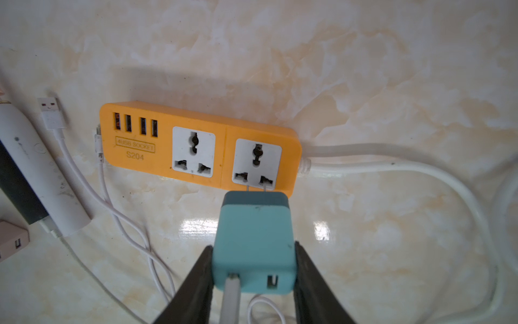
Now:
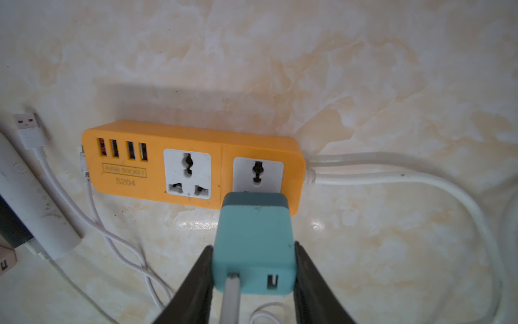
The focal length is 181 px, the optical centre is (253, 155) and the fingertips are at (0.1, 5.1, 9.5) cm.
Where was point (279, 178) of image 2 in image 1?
[276, 161]
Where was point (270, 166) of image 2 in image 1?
[269, 149]
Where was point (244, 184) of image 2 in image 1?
[244, 165]
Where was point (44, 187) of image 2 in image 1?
[60, 168]
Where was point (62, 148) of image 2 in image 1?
[78, 131]
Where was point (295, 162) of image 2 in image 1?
[292, 147]
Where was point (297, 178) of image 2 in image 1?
[294, 162]
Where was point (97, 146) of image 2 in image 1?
[113, 120]
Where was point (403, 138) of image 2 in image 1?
[395, 124]
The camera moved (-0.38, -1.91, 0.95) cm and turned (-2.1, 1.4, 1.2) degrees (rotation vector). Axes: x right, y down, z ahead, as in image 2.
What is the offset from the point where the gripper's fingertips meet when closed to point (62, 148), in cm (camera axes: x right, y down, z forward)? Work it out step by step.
Same point in image 1: (78, 131)
Lens distortion: small, but non-square pixels can throw off triangulation
Estimated depth ~ 16.5 cm
Right of the camera = (x - centre x) * depth / focal length = (62 - 253) * 16.5 / 181 = -17.4 cm
Down from the camera = (y - centre y) * depth / focal length = (148 - 155) * 16.5 / 181 = -0.6 cm
Offset = (right, down, depth) - fingertips = (-17.4, -0.6, 16.5) - (0.1, 5.1, 9.5) = (-17.5, -5.7, 7.0) cm
Between the fingers? no
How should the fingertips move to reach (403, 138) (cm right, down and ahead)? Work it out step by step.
Same point in image 1: (395, 124)
Lens distortion: small
With the camera's turn undone = (395, 124) rotated by (2.1, -1.4, -1.2) degrees = (388, 115)
Disparity in y = 115 - 138 = -23 px
Pixels from centre = 115 - 155 = -40 px
Depth = (focal length * move down - pixels from centre * move ahead) / disparity = (181 * (-1.91) - (-40) * 0.95) / (-23) = (-345.71 - (-38)) / (-23) = -307.71 / (-23) = 13.4 cm
Right of the camera ~ 11.2 cm
Down from the camera ~ -1.1 cm
Offset = (right, down, depth) - fingertips = (11.2, -1.1, 13.4) - (0.1, 5.1, 9.5) = (11.1, -6.2, 3.9) cm
Between the fingers? no
